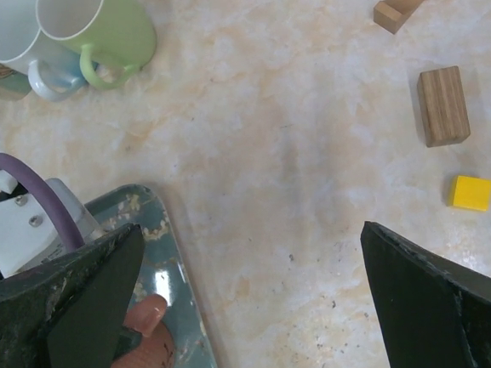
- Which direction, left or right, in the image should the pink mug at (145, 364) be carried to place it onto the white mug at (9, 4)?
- left
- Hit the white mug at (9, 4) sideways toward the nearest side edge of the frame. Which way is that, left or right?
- left
